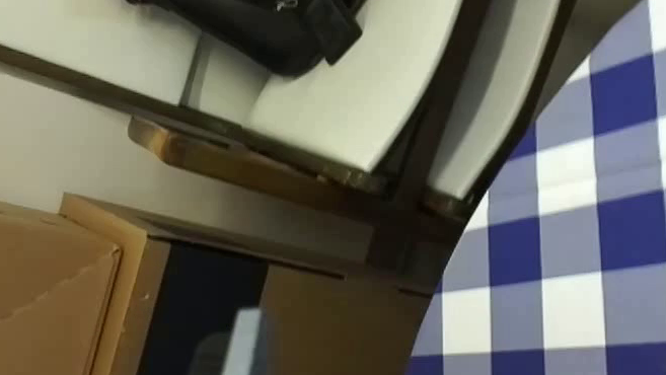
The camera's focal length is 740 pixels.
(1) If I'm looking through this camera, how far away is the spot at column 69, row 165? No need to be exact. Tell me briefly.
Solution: About 1051 mm.
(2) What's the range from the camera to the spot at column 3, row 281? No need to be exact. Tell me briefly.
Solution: It's about 862 mm away.
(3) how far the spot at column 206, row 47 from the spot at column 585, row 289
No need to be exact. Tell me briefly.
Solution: Around 752 mm, point to point.
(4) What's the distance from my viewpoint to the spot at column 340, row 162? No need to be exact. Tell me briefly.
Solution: About 870 mm.
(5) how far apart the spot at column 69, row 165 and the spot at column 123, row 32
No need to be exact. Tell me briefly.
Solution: 200 mm
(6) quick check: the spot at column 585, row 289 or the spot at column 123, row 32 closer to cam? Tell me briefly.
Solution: The spot at column 585, row 289 is closer.
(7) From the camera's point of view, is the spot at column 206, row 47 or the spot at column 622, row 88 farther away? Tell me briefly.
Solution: The spot at column 206, row 47 lies farther out.
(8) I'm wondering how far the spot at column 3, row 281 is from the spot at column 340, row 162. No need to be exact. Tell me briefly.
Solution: It comes to 417 mm.
